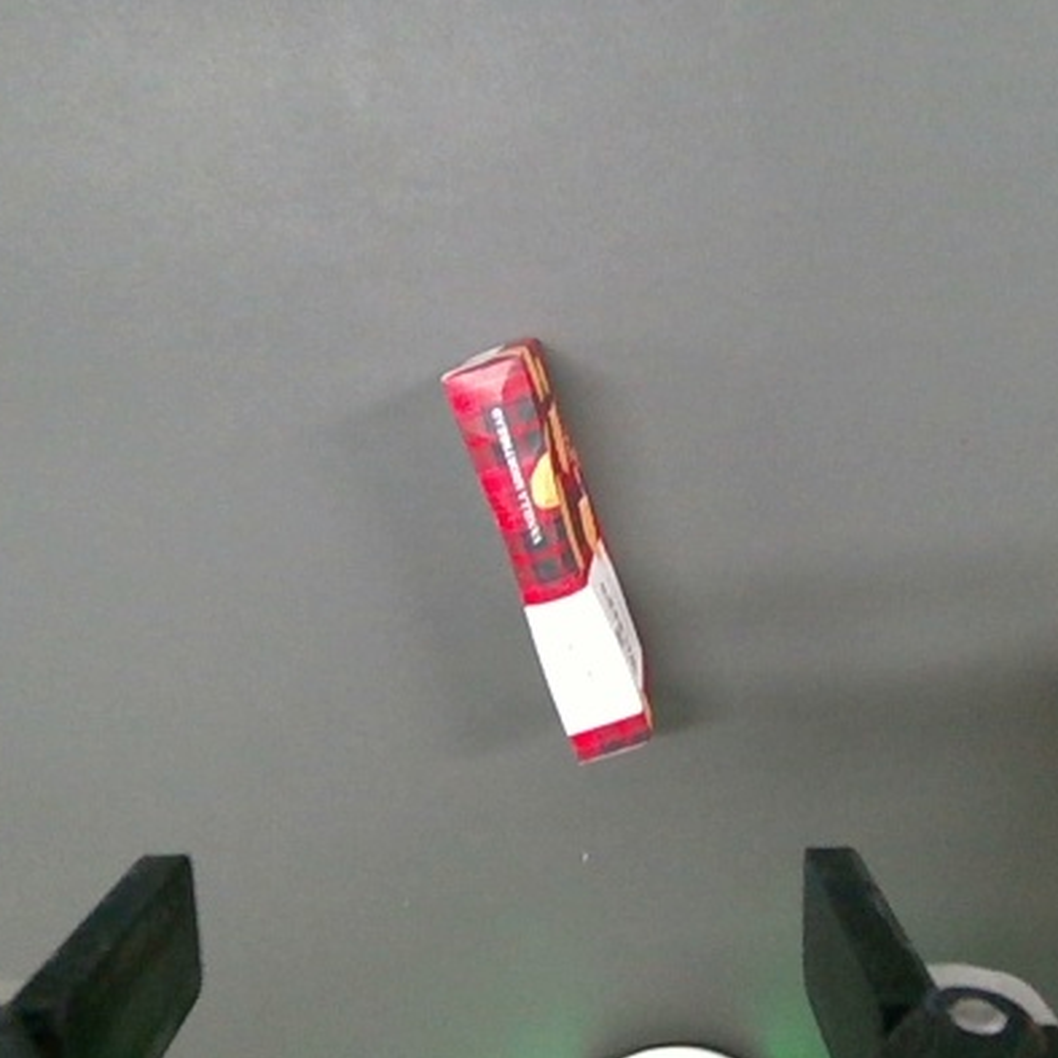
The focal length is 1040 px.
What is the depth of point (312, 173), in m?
0.578
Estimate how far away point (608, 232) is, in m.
0.582
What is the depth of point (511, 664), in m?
0.643
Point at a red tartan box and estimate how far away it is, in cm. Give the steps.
Position in the image: (498, 390)
Edges: (487, 353), (620, 750)
Apparent size = sqrt((620 - 487)^2 + (750 - 353)^2) = 419 px
Actual size: about 21.7 cm
Depth = focal length * actual size / apparent size = 1040 * 21.7 / 419 = 53.9 cm
